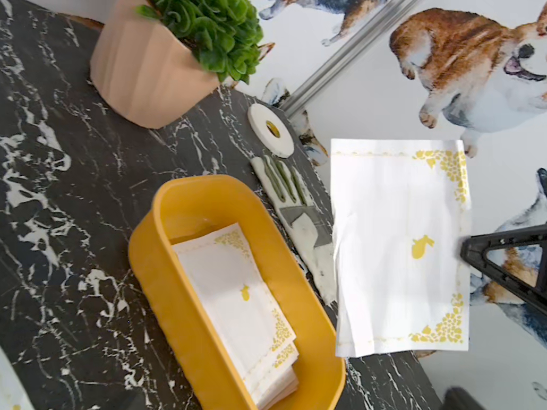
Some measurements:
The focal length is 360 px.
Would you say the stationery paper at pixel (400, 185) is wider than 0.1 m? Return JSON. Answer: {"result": false}
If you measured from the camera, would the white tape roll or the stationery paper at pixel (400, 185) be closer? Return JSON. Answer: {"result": "stationery paper"}
